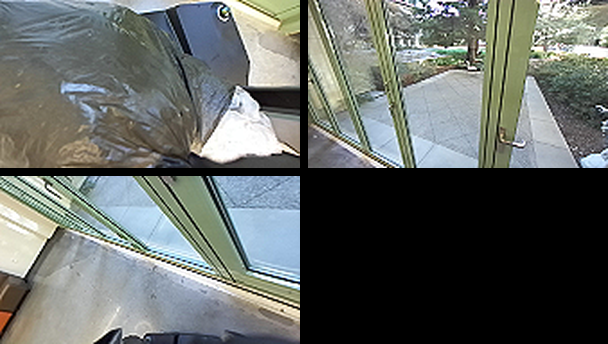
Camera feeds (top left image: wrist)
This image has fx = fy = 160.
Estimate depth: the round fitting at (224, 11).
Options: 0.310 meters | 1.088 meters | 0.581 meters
0.581 meters
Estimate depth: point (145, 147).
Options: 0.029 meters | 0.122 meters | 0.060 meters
0.122 meters
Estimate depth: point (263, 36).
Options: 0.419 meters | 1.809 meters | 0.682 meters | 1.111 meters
1.111 meters
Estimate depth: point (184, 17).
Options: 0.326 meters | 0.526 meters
0.526 meters
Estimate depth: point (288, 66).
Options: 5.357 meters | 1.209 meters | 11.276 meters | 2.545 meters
1.209 meters
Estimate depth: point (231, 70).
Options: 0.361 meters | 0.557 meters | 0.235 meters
0.557 meters
